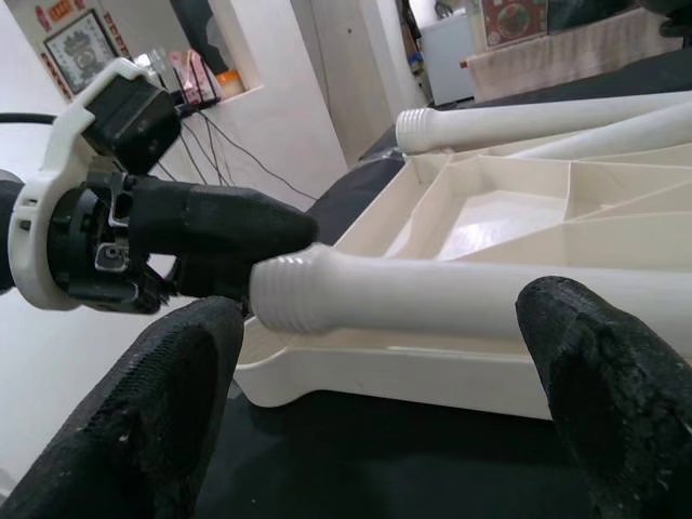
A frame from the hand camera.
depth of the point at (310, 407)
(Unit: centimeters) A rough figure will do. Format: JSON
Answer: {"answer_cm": 27}
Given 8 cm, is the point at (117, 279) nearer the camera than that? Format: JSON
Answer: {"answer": false}
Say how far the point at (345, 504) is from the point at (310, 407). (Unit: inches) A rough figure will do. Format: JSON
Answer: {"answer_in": 3}
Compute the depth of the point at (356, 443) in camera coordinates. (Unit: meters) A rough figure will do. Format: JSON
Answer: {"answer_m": 0.24}
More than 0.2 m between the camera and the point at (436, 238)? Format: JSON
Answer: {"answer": true}
